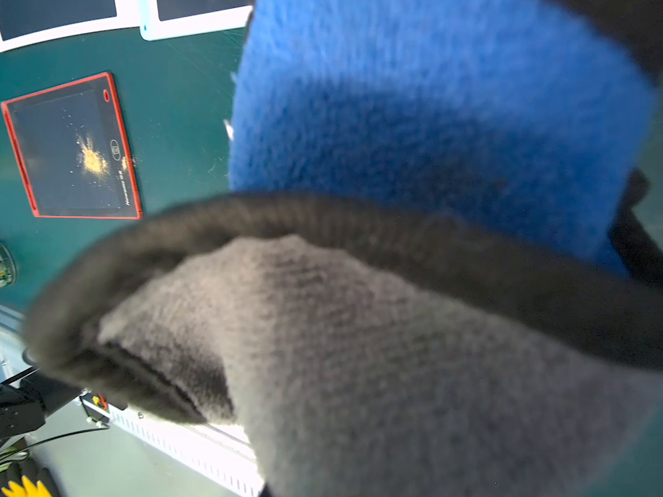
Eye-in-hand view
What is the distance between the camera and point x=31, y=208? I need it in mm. 411 millimeters.
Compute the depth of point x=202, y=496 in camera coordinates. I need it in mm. Roughly 437 millimeters.
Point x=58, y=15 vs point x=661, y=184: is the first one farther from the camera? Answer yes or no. yes
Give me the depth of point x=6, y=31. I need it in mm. 330 millimeters from the camera.
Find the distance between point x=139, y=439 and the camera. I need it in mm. It's about 464 millimeters away.
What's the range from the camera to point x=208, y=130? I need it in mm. 265 millimeters from the camera.
